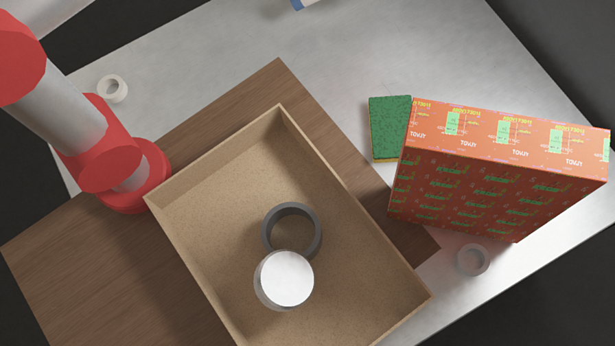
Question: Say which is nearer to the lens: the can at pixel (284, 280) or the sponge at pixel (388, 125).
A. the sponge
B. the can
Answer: B

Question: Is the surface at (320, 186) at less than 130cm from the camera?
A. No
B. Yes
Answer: B

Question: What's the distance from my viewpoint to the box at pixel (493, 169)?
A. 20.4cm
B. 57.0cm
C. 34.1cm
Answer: B

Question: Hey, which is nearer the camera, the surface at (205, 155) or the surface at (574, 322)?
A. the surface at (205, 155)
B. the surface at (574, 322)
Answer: A

